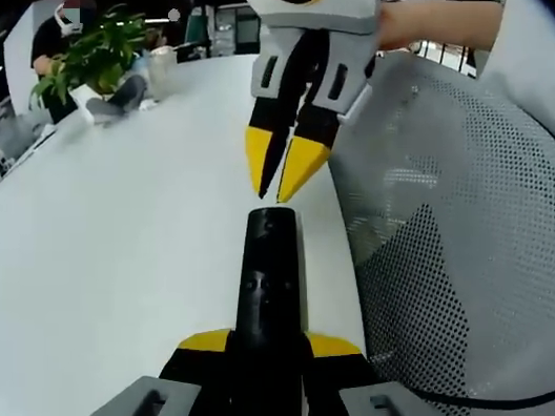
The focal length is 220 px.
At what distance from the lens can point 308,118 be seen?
126 millimetres

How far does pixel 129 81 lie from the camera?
420mm

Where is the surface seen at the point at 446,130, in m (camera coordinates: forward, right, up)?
(0.133, 0.135, 0.064)

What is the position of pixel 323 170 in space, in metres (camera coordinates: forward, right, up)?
(0.240, 0.050, 0.041)

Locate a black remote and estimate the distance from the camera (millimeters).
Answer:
(269,297), 111 millimeters

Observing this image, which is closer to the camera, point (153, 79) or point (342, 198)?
point (342, 198)

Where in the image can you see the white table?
(114, 266)

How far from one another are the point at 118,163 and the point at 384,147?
34.6 cm

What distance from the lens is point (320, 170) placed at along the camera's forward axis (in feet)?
0.79

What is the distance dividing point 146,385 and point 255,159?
0.452ft

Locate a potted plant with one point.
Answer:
(98, 50)

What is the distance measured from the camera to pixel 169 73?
0.44 meters

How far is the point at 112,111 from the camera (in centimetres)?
36.6

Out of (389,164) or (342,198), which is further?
(342,198)

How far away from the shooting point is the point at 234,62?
895 mm

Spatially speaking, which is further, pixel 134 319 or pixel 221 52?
pixel 221 52

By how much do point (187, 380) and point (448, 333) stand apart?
0.17 m

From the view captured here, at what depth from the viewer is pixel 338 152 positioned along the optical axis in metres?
0.26

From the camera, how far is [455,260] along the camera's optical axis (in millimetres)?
120

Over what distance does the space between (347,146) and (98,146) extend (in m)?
0.44
